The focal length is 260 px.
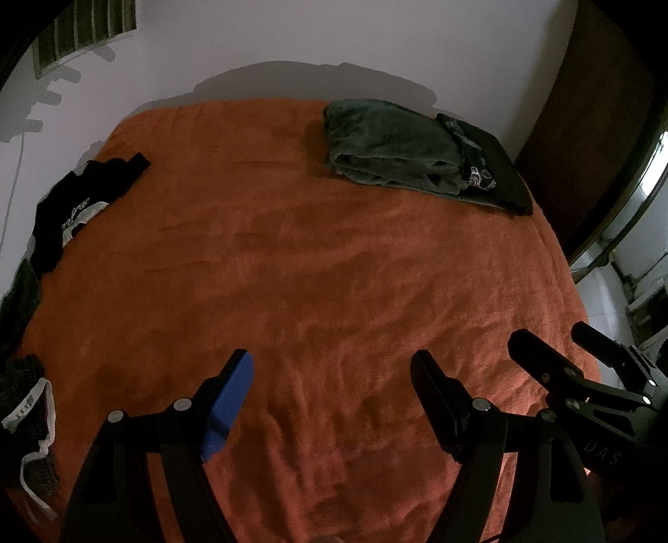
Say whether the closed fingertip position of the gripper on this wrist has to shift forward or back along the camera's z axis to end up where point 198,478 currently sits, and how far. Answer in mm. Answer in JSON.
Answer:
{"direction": "back", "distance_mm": 84}

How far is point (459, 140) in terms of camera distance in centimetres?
46.7

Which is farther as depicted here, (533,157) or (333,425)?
(533,157)

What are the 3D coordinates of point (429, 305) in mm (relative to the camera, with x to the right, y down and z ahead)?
(154, 36, 379)

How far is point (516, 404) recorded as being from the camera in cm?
30.7

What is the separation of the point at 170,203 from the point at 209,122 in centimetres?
35.1

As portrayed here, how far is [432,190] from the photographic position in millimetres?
492

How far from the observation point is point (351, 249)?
41.1 cm

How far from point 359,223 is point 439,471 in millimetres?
416

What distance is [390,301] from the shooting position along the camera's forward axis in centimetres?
37.4

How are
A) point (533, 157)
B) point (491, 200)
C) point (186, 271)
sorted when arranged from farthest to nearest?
point (533, 157) → point (491, 200) → point (186, 271)

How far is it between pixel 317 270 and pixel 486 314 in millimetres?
297

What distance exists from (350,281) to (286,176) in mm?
266

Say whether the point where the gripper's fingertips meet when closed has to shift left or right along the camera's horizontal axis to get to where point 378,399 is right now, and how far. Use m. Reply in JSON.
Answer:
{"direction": "right", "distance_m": 0.062}

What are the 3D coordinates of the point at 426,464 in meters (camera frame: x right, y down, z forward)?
(0.129, 0.244, 0.264)

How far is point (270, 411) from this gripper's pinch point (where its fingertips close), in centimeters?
20.6

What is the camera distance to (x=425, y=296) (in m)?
0.39

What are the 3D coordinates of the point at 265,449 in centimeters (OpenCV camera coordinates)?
(-7.8, 19.9, 25.3)

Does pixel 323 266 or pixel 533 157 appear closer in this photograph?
pixel 323 266

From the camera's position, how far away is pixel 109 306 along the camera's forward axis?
30.9cm

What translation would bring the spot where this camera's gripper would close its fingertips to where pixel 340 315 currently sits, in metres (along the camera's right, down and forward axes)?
(0.013, 0.011, 0.224)

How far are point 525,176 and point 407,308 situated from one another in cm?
123.2

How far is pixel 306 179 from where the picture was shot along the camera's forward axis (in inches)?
19.18

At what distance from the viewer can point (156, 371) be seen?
0.28 m

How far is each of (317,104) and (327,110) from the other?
0.650 feet

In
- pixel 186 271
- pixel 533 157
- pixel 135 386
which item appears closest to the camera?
pixel 135 386
